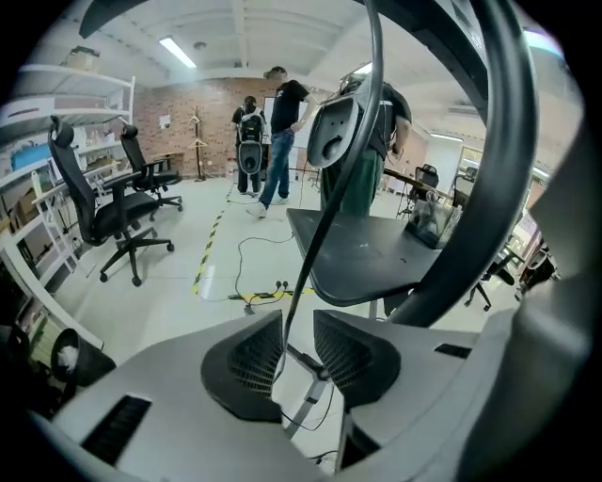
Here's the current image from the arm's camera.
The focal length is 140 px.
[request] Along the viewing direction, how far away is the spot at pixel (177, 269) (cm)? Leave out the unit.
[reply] 81.8
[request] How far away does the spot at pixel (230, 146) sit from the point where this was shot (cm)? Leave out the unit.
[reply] 290.3
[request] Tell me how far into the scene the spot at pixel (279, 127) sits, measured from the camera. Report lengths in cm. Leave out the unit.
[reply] 135.8
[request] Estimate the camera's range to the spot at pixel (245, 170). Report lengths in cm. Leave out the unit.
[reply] 204.3
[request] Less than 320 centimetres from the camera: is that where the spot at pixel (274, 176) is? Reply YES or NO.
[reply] YES
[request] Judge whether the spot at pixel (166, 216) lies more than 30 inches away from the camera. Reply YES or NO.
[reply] YES
